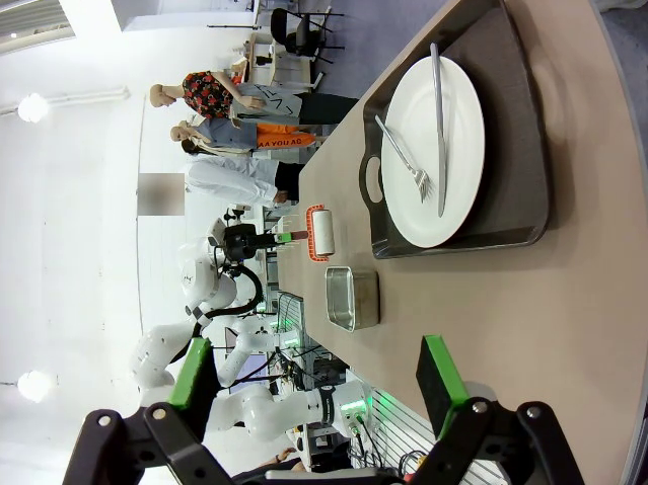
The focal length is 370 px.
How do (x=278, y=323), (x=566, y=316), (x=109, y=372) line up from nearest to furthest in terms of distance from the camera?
(x=566, y=316)
(x=278, y=323)
(x=109, y=372)

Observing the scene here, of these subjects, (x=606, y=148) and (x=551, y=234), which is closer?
(x=606, y=148)

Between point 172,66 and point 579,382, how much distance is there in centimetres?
499.2

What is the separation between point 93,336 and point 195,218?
193.9 centimetres

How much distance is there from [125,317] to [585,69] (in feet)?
15.023

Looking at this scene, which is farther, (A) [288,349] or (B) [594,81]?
(A) [288,349]

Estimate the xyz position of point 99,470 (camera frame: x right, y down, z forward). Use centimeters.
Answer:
(-5.4, 5.5, 6.4)

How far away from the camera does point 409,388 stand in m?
0.577

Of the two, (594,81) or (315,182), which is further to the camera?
(315,182)

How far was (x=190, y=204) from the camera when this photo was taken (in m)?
4.180

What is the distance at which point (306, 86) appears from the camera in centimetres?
400.3

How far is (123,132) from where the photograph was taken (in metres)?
3.945

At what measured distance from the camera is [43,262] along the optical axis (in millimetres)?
3566

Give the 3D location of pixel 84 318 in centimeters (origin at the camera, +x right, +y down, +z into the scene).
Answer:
(-287.2, 90.1, 370.3)

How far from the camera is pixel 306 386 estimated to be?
2206 millimetres

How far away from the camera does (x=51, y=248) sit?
3613mm

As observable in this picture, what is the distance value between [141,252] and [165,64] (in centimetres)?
241.1

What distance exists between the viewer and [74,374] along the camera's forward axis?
3.598 m

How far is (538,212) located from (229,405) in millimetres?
1027

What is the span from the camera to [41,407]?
133.19 inches

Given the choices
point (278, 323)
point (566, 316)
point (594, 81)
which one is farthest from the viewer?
point (278, 323)

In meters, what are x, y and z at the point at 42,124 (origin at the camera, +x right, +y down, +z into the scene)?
(-3.636, -1.549, 3.579)

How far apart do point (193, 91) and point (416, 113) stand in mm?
2614
